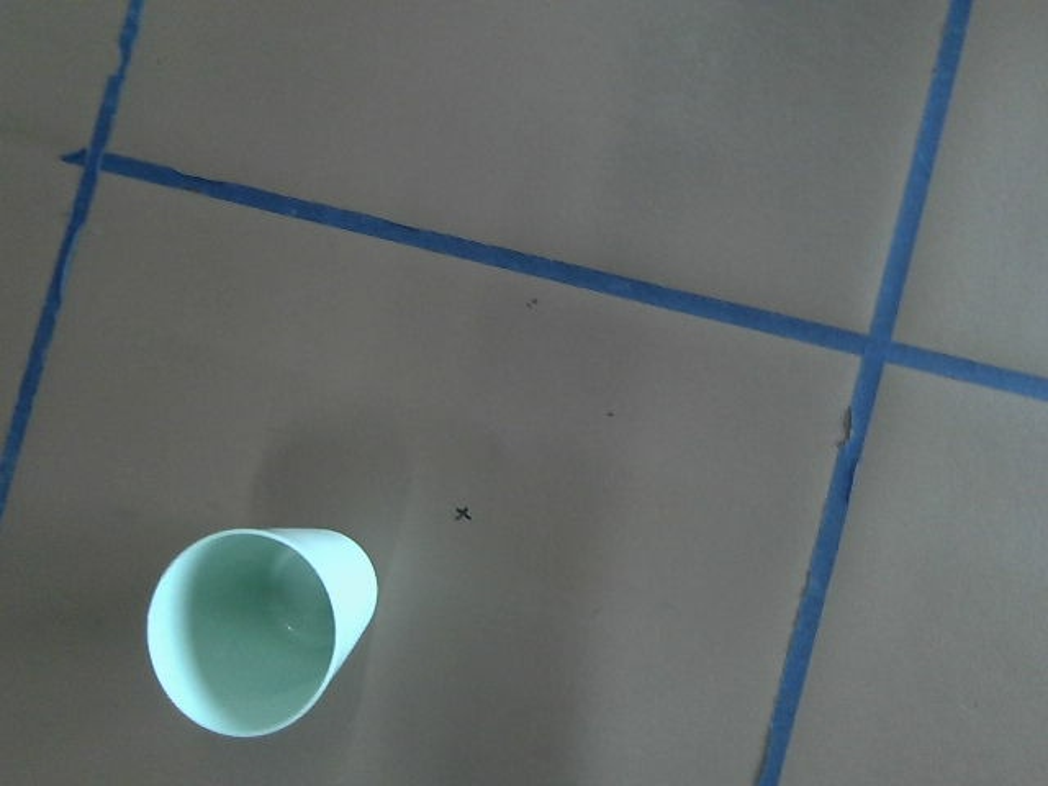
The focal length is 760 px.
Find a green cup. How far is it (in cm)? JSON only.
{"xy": [259, 613], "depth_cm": 35.9}
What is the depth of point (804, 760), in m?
0.34
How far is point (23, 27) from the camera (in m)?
0.40
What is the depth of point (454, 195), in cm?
37.2
